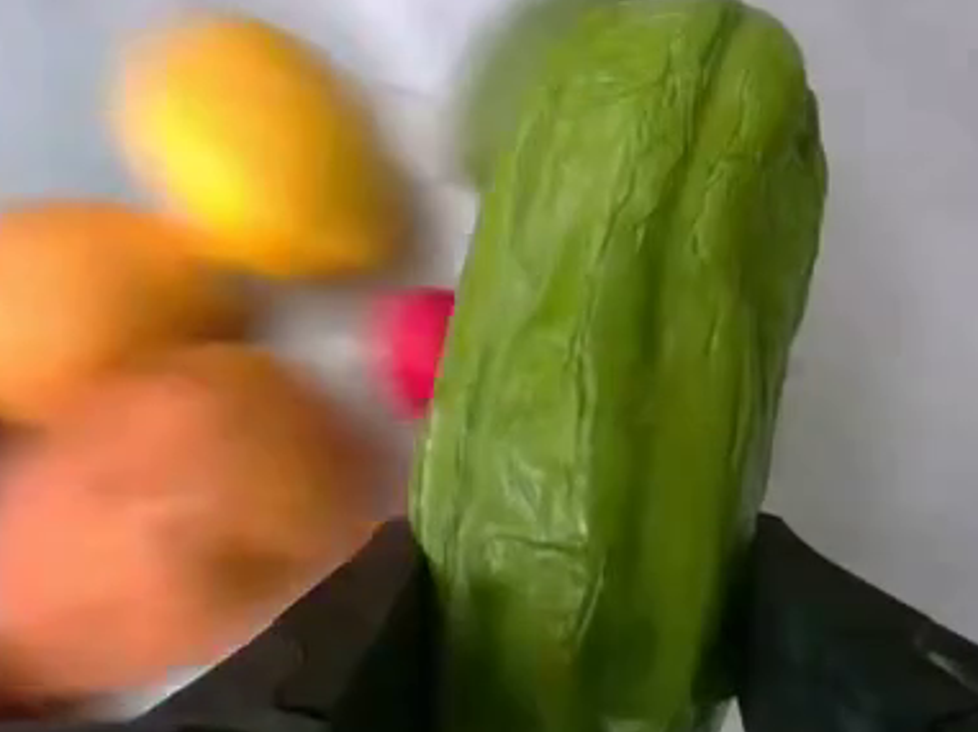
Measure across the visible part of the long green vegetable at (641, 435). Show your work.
True size ≈ 3.5 cm
Edge pixels: (435, 403), (767, 456)
Size in pixels = √((767 - 435)² + (456 - 403)²) = 336 px
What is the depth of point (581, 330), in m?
0.078
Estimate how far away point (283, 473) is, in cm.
15.6
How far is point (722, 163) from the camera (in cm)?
7.9
